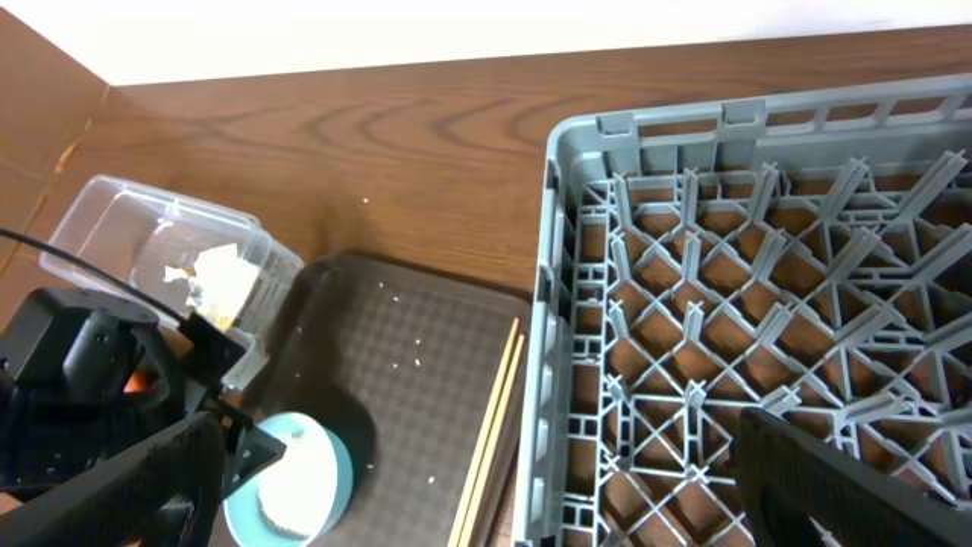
Input: How far must you still advance to be level with the grey rack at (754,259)?
Output: 12.1 inches
